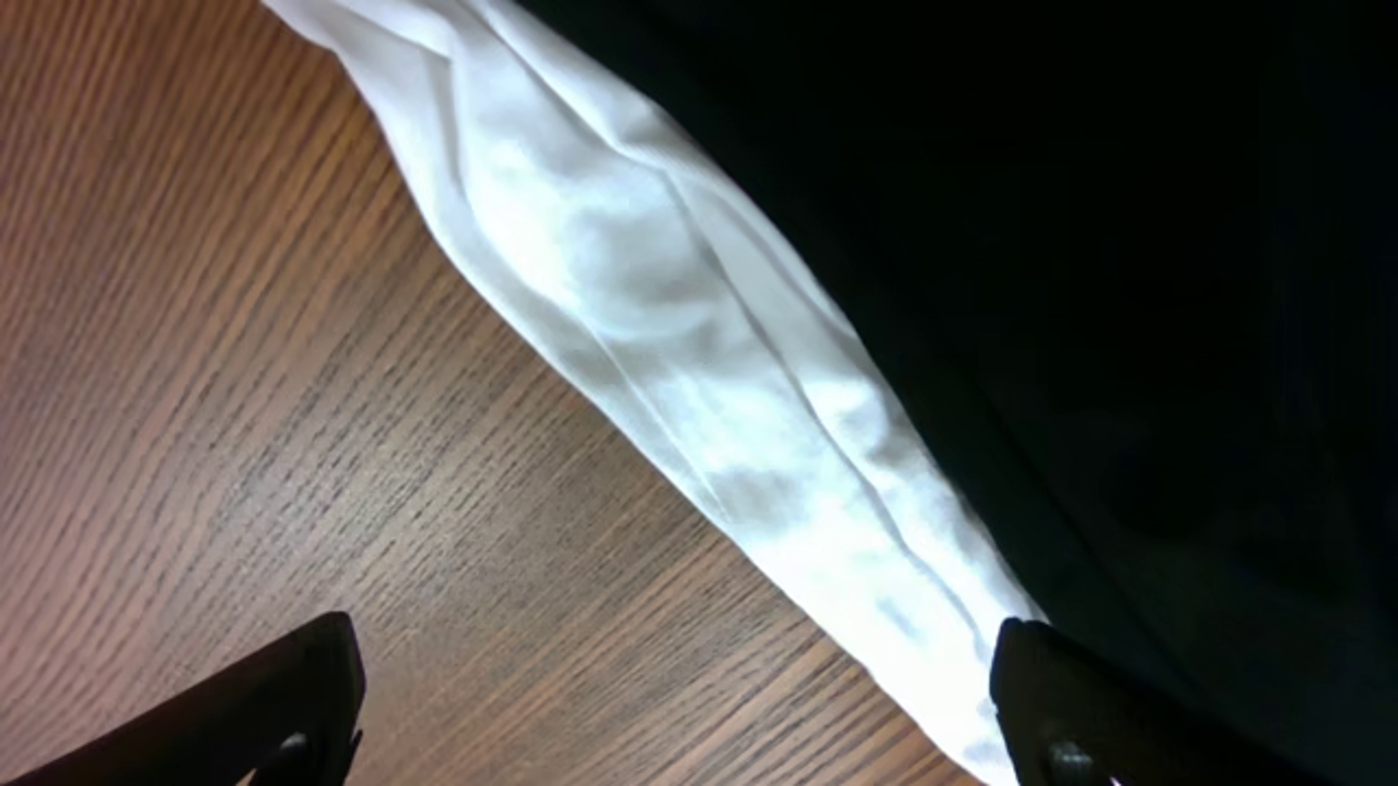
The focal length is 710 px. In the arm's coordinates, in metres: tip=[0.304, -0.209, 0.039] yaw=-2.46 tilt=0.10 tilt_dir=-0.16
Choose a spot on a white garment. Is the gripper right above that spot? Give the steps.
White garment: at (599, 230)
Spot straight below the gripper: (709, 478)
Error right in the image ~ -0.019 m
Error up in the image ~ 0.049 m
Image right, in the arm's axes = (cos(yaw), sin(yaw)) = (cos(-2.46), sin(-2.46)) = (-0.777, -0.630)
Image up, in the arm's axes = (-sin(yaw), cos(yaw)) = (0.630, -0.777)
Move = error right * image right + error up * image up = -0.019 * (-0.777, -0.630) + 0.049 * (0.630, -0.777) = (0.046, -0.026) m
Target = tip + move = (0.304, -0.209) + (0.046, -0.026) = (0.350, -0.235) m
Length of the move = sqrt(0.046**2 + (-0.026)**2) = 0.053 m
Lined up (within 0.02 m)? 0.053 >= 0.02, so no
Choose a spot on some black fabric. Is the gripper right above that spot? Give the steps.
Black fabric: at (1075, 186)
Spot straight below the gripper: (709, 478)
Error right in the image ~ 0.058 m
Error up in the image ~ 0.057 m
Image right, in the arm's axes = (cos(yaw), sin(yaw)) = (cos(-2.46), sin(-2.46)) = (-0.777, -0.630)
Image up, in the arm's axes = (-sin(yaw), cos(yaw)) = (0.630, -0.777)
Move = error right * image right + error up * image up = 0.058 * (-0.777, -0.630) + 0.057 * (0.630, -0.777) = (-0.009, -0.081) m
Target = tip + move = (0.304, -0.209) + (-0.009, -0.081) = (0.295, -0.290) m
Length of the move = sqrt((-0.009)**2 + (-0.081)**2) = 0.081 m
Lined up (within 0.02 m)? 0.081 >= 0.02, so no
